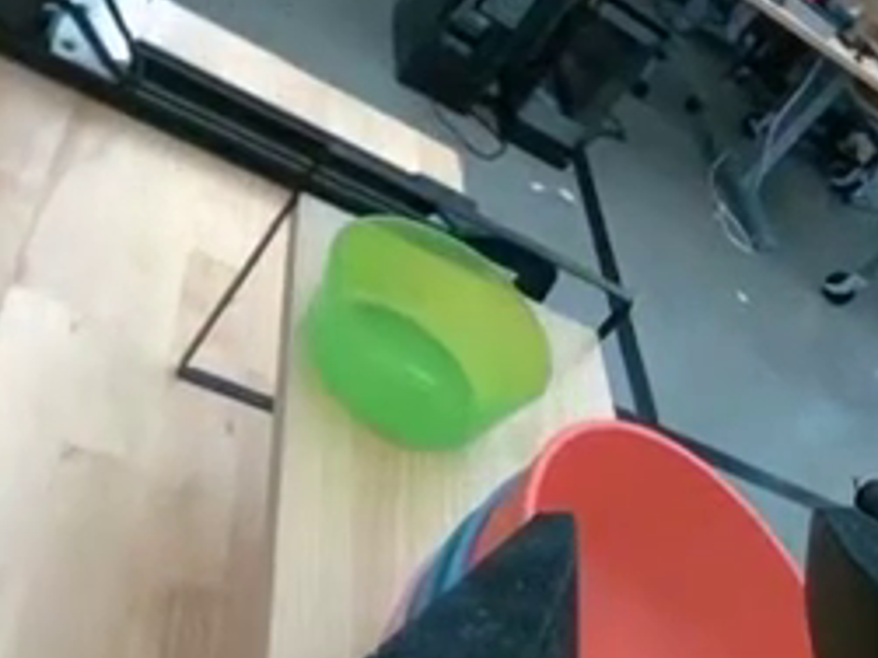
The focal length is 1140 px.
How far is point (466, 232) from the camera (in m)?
0.914
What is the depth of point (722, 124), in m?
4.570
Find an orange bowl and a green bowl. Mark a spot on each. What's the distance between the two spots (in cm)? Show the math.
Orange bowl: pixel (669, 621), depth ~ 36.4 cm
Green bowl: pixel (421, 334), depth ~ 51.6 cm
Difference in the image plane ~ 13.8 cm
Depth difference = 51.6 - 36.4 = 15.2 cm
Distance = sqrt(difference in the image plane**2 + depth difference**2) = sqrt(13.8**2 + 15.2**2) = 20.5 cm
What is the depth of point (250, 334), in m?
0.718
